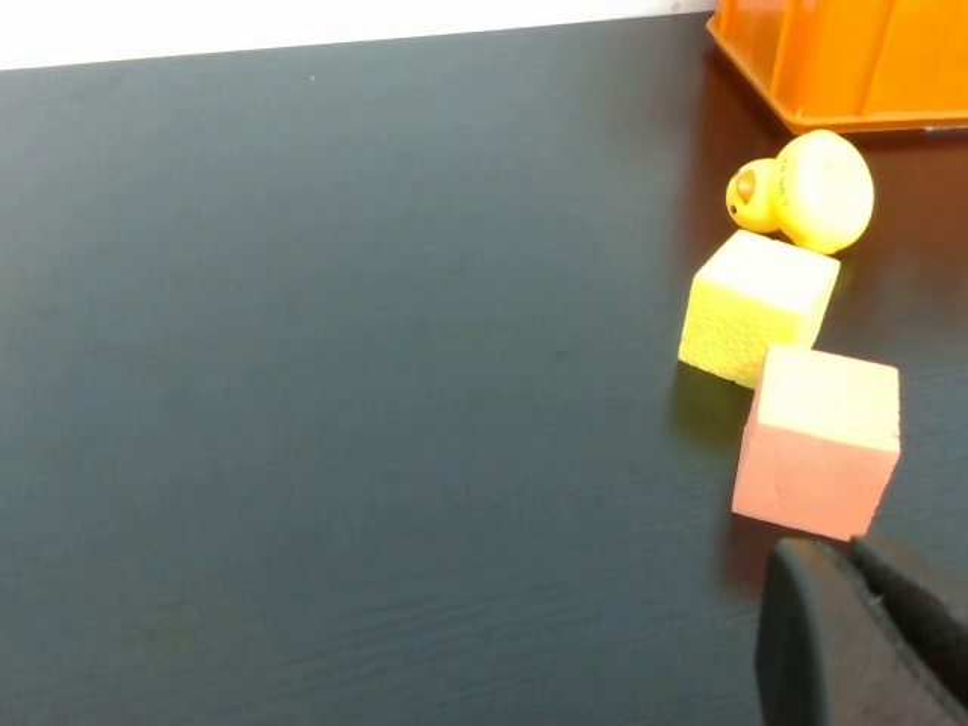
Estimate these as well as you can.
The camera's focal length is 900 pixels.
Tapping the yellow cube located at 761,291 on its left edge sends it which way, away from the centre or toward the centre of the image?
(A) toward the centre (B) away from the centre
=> B
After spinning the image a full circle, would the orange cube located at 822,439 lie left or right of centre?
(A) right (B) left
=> A
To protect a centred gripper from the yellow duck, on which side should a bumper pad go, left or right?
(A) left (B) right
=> B
